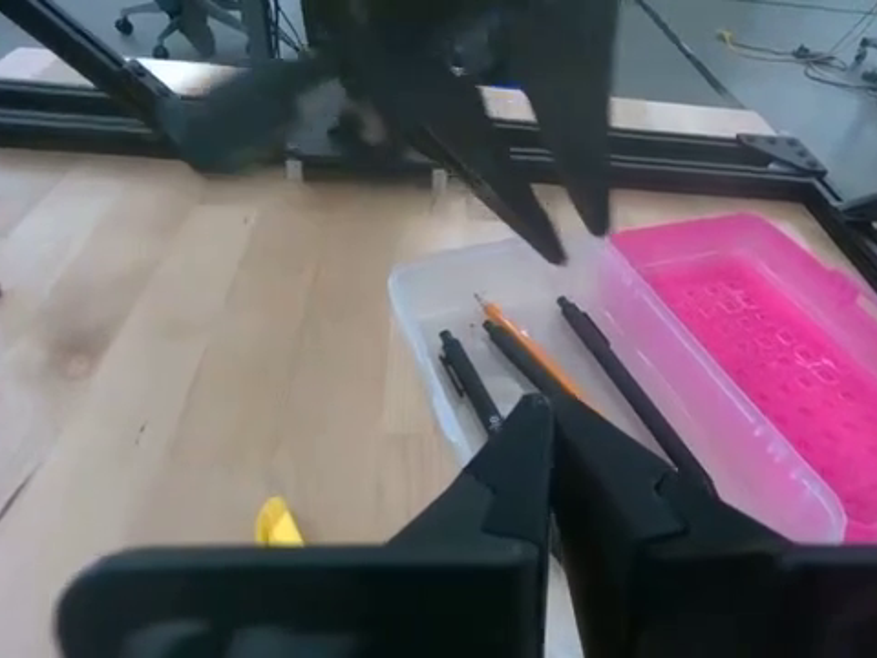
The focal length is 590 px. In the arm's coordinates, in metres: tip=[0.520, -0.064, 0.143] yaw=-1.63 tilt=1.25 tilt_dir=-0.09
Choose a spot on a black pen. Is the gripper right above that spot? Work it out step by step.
Black pen: at (594, 339)
Where the gripper would land: below the picture
Error right in the picture ~ 0.056 m
Error up in the picture ~ 0.182 m
Picture right, in the arm's axes = (cos(yaw), sin(yaw)) = (cos(-1.63), sin(-1.63)) = (-0.059, -0.998)
Picture up, in the arm's axes = (-sin(yaw), cos(yaw)) = (0.998, -0.059)
Move = error right * picture right + error up * picture up = 0.056 * (-0.059, -0.998) + 0.182 * (0.998, -0.059) = (0.178, -0.067) m
New position = tip + move = (0.520, -0.064) + (0.178, -0.067) = (0.698, -0.131) m
Distance to move = sqrt(0.178**2 + (-0.067)**2) = 0.190 m
Lined up (within 0.02 m)? 0.190 >= 0.02, so no
